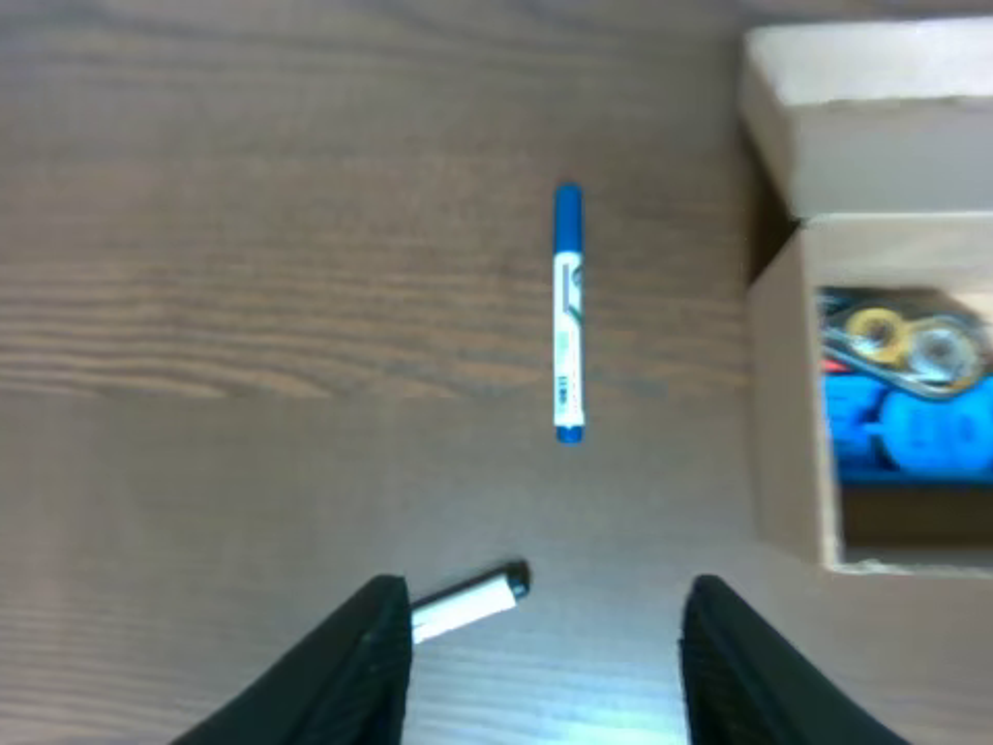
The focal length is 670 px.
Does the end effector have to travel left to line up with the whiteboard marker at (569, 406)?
No

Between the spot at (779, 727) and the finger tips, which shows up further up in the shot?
The finger tips are further up in the shot.

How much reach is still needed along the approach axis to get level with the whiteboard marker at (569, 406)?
Something like 233 mm.

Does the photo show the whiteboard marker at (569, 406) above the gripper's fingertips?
Yes.

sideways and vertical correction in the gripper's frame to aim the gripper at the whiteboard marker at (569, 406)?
Go 15 mm to the right and 96 mm down.

